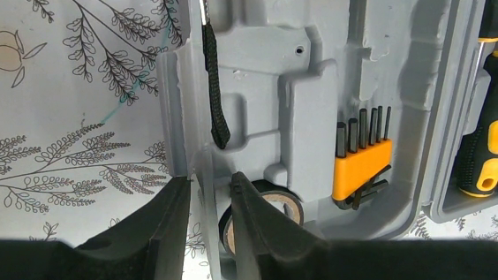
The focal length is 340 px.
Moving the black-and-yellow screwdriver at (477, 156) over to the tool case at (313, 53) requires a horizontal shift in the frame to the left.
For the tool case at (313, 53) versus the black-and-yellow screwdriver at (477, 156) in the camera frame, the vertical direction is up.
